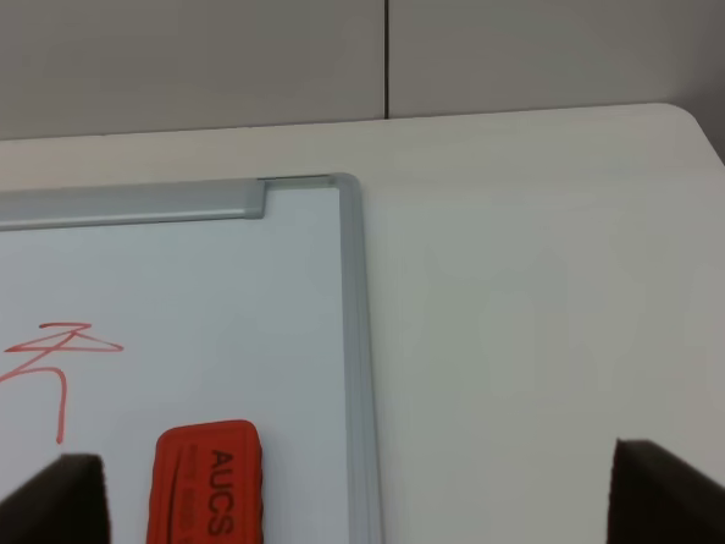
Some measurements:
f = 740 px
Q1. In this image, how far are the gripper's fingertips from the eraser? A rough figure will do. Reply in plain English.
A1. Distance is 289 mm.

